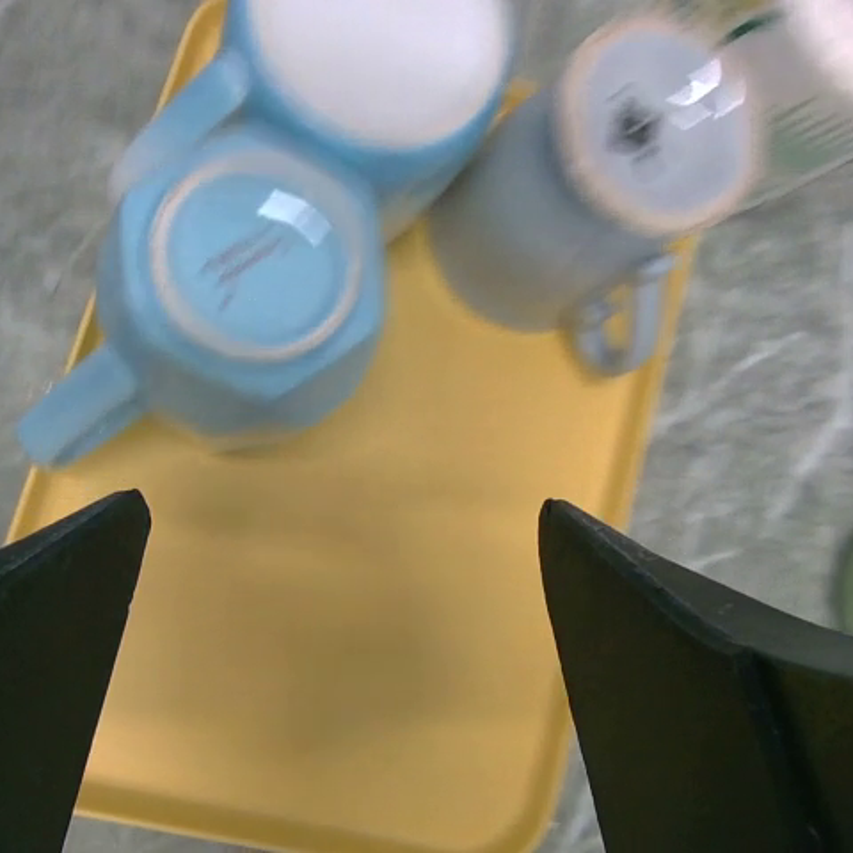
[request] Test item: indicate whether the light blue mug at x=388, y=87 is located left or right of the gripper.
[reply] Right.
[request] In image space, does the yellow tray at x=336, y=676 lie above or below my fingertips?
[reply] Below.
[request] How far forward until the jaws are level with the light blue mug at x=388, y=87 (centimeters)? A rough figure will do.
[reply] Around 11 centimeters.
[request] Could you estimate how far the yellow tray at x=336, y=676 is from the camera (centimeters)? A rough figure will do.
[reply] Around 26 centimeters.
